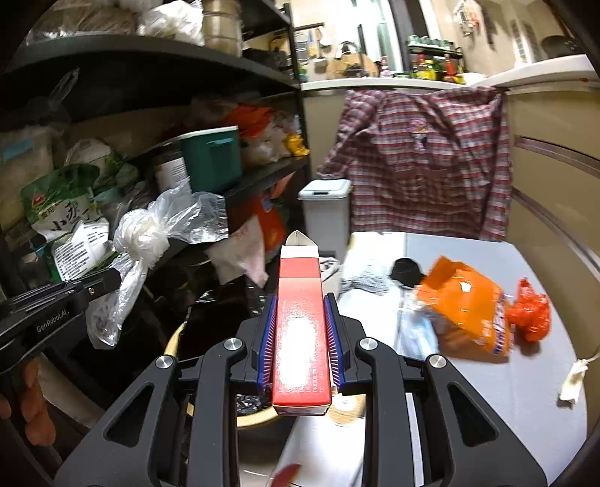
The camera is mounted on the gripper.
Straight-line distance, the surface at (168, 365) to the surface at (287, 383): 47 millimeters.
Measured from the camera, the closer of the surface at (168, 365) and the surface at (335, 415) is the surface at (168, 365).
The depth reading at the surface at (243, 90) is 774 millimeters.
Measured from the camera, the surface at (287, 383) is 82 millimeters away.
